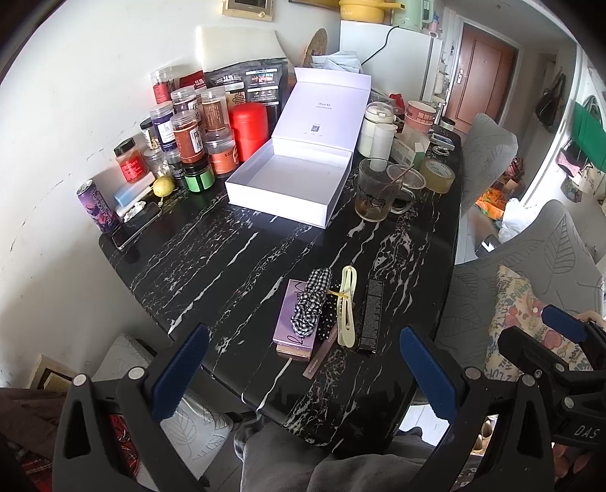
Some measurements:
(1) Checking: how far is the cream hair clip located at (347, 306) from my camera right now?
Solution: 12.6 inches
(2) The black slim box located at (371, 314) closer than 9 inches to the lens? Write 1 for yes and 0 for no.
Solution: 0
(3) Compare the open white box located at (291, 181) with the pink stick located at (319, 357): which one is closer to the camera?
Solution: The pink stick
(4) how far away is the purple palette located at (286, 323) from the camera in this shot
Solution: 11.0 inches
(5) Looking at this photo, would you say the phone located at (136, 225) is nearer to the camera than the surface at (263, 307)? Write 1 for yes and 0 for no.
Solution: 0
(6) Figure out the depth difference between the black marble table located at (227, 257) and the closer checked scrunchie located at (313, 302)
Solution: 5.5 inches
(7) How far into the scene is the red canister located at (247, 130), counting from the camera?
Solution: 20.1 inches
